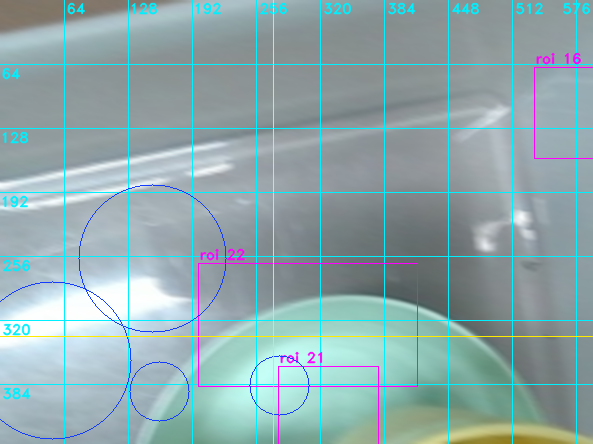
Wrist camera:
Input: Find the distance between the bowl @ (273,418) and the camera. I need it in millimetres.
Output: 230 mm
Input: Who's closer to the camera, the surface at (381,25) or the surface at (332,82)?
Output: The surface at (381,25)
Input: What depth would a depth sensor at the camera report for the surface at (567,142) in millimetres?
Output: 239 mm
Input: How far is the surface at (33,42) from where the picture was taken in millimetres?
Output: 167 mm
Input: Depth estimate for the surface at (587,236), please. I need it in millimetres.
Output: 233 mm
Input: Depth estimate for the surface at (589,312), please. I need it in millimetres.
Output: 240 mm
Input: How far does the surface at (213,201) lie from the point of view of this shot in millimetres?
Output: 265 mm
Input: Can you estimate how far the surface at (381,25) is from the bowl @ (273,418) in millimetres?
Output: 114 mm
